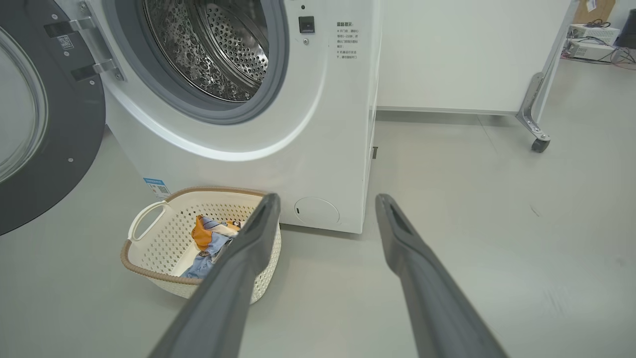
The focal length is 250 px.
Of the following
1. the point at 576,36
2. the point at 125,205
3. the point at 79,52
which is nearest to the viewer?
the point at 79,52

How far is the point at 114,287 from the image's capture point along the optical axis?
556mm

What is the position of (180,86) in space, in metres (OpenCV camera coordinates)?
(-0.279, -0.220, 0.485)

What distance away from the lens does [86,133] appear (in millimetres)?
438

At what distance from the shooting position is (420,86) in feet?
3.075

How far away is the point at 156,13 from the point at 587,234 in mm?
1098

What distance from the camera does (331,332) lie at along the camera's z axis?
0.457 m

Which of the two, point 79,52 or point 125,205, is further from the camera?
point 125,205

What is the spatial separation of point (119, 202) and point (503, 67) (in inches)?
55.10

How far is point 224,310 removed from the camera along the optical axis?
0.207 feet

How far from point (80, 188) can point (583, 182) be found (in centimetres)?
169.9

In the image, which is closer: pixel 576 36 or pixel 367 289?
pixel 367 289

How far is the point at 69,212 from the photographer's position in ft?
2.512

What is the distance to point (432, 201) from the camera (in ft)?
2.286

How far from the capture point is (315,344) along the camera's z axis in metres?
0.443

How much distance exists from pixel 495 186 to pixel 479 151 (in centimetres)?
19.7

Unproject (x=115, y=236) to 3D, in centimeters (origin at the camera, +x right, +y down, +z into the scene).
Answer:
(-57.8, 11.7, 67.6)

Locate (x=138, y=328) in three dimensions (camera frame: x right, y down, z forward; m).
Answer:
(-0.369, 0.274, 0.481)

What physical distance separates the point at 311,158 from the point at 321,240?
0.241 m

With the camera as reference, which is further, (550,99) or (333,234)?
(550,99)

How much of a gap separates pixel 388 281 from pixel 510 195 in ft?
1.552

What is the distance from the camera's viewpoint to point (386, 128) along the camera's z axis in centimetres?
103.9

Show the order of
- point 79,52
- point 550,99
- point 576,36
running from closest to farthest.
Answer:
point 79,52 → point 550,99 → point 576,36
